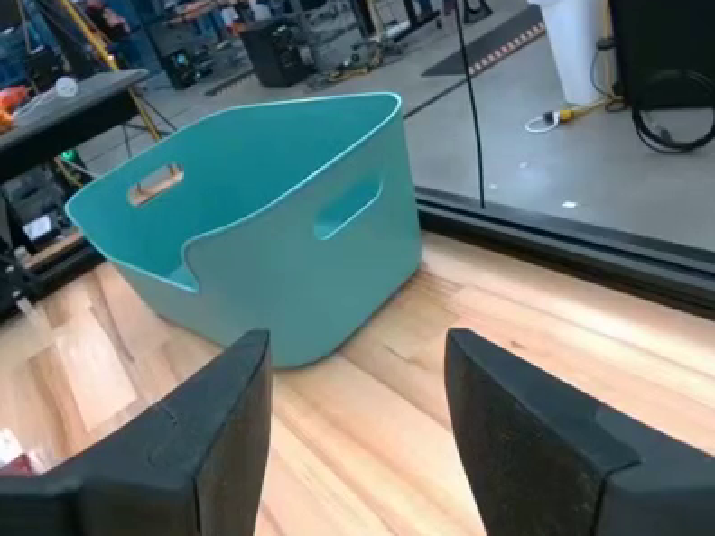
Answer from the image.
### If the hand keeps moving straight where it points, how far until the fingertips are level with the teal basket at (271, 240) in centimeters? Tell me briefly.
Roughly 19.7 centimeters ahead of the tips.

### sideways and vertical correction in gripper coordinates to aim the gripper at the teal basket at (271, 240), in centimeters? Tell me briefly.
Shift 3.2 centimeters to the left and 5.0 centimeters down.

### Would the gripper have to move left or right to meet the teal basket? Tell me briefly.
Left, I think.

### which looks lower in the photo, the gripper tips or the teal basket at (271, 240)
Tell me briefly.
The gripper tips are lower in the photo.

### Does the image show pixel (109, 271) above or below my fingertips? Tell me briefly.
In the image, pixel (109, 271) is above the fingertips.

